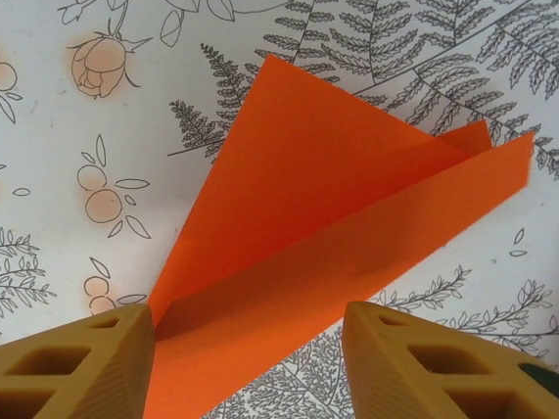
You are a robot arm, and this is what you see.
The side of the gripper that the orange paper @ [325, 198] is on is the right.
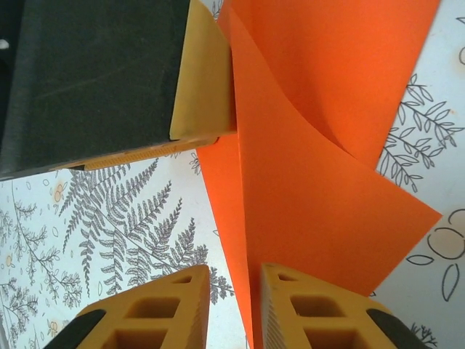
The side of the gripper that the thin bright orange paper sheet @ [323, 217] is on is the right.
